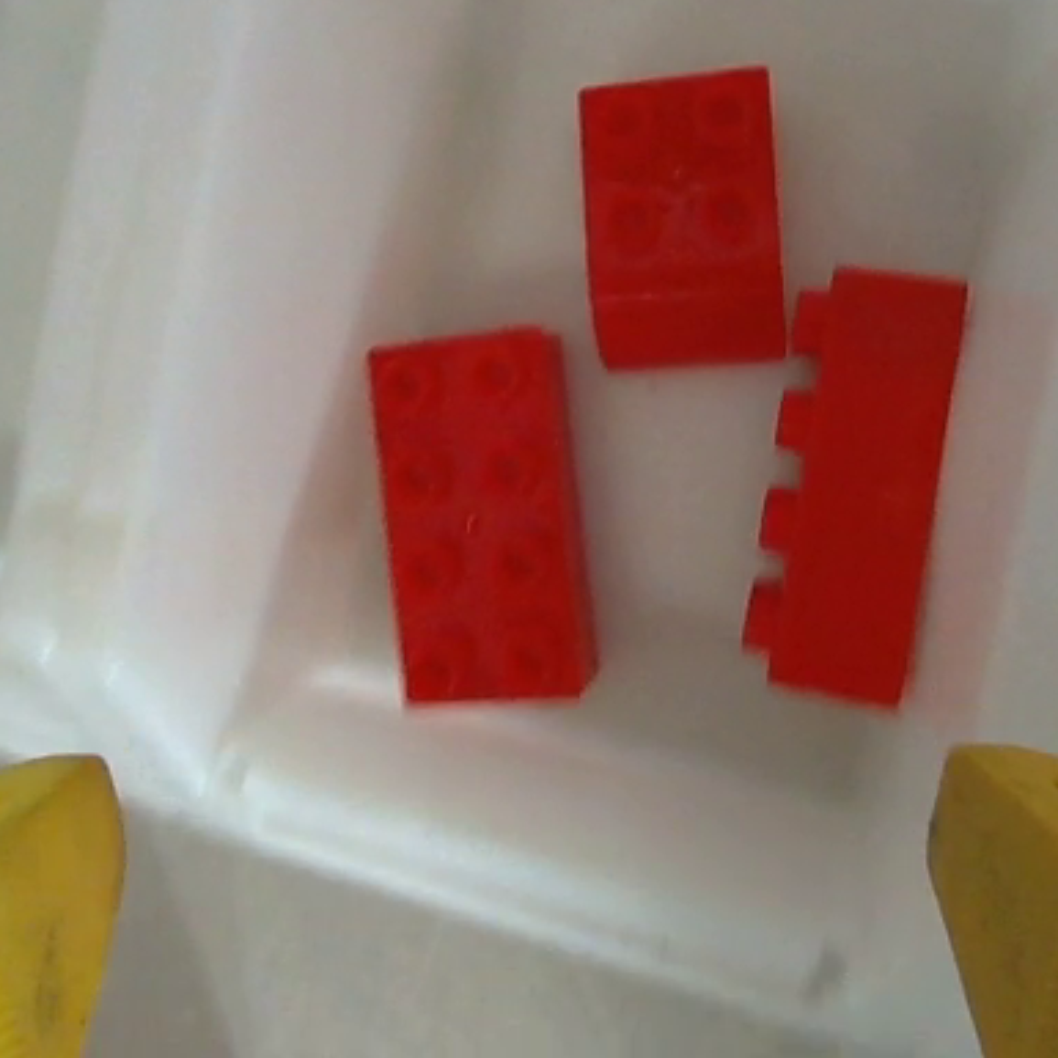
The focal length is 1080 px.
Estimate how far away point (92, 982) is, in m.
0.088
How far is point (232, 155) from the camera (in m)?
0.137
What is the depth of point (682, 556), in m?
0.196
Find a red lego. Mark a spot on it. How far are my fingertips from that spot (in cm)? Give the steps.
Where the fingertips would meet: pixel (523, 811), depth ~ 9.3 cm
Red lego: pixel (674, 152), depth ~ 17.7 cm
Forward = object depth - fingertip depth = 17.7 - 9.3 = 8.4 cm
Right of the fingertips ~ 2.6 cm
Down from the fingertips ~ -7.6 cm
Straight-line distance = sqrt(forward**2 + right**2 + down**2) = sqrt(8.4**2 + 2.6**2 + (-7.6)**2) = 11.6 cm
